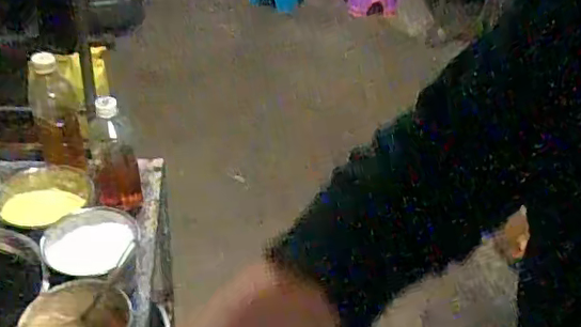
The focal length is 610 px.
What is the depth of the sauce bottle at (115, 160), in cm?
89.7
